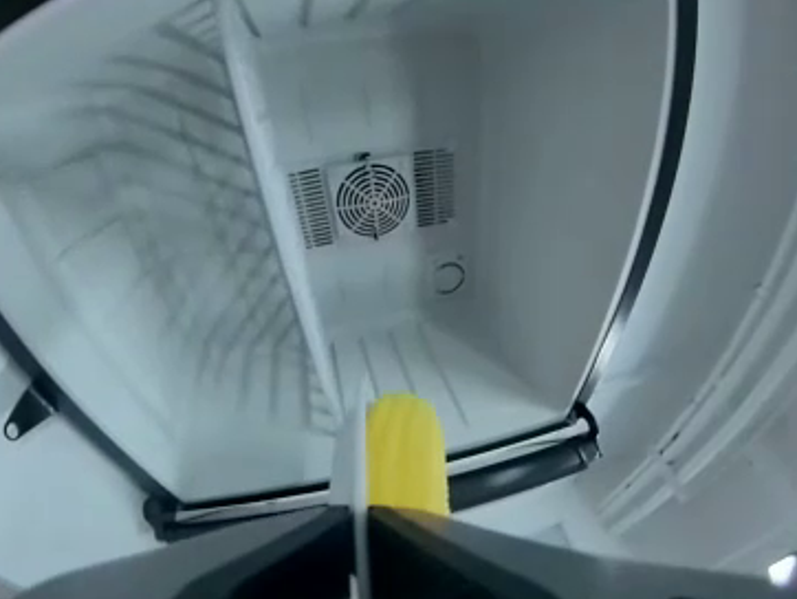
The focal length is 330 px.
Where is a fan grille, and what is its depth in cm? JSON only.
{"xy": [373, 194], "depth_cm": 33.7}
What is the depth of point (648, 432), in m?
2.19
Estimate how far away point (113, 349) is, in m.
0.24
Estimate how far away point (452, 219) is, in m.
0.38
